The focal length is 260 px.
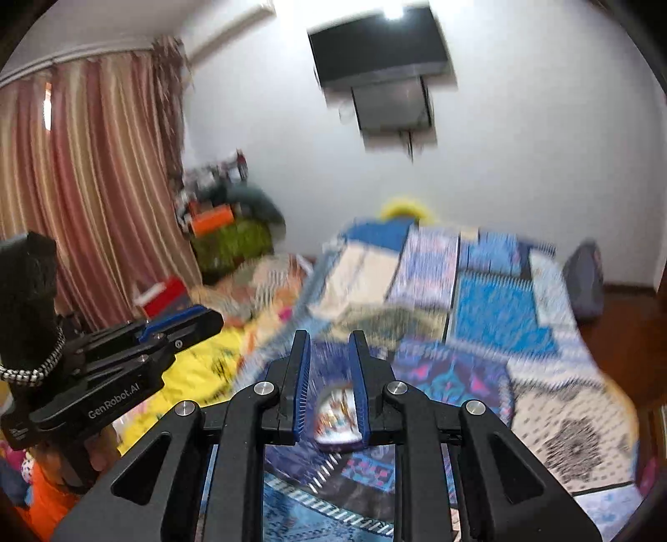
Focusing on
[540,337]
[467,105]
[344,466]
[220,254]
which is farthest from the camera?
[220,254]

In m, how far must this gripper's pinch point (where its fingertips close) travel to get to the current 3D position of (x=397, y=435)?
0.069

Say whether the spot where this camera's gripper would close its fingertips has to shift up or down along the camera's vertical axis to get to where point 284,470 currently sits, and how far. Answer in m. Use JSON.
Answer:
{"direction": "down", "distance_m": 0.204}

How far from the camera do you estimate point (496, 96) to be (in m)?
0.844

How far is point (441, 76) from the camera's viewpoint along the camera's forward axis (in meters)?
0.925

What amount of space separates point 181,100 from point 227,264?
1.612m

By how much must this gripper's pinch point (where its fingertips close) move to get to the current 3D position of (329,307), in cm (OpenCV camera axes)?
(1.0, 3.8, 48.4)

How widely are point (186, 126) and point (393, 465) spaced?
101.18 inches

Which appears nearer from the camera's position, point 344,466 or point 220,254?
point 344,466

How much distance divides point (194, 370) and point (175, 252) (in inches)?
57.25

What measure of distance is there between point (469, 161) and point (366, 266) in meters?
0.947

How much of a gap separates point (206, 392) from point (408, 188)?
4.452 ft

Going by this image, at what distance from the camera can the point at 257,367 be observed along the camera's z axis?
1.428 feet

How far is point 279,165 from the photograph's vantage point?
1.628 m

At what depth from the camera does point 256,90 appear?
1.393 m

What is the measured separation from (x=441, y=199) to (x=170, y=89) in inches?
90.06

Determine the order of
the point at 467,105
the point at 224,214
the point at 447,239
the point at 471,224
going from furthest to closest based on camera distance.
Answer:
the point at 224,214
the point at 471,224
the point at 467,105
the point at 447,239

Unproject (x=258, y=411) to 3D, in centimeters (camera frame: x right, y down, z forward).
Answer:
(-2.0, 4.0, 6.7)

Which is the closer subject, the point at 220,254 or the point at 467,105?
the point at 467,105

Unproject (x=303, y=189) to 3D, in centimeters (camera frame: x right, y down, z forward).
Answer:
(-14.6, -57.4, 164.3)

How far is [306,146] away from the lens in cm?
148.0

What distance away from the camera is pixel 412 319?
48.1 centimetres

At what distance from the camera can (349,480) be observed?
0.231 m

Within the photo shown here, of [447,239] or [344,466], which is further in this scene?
[447,239]

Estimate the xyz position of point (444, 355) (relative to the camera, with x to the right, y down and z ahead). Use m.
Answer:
(0.184, 0.123, 0.356)

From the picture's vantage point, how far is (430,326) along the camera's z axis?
1.496 feet

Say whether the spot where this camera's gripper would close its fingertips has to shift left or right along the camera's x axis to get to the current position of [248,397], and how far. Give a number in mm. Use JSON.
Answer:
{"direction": "left", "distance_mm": 25}
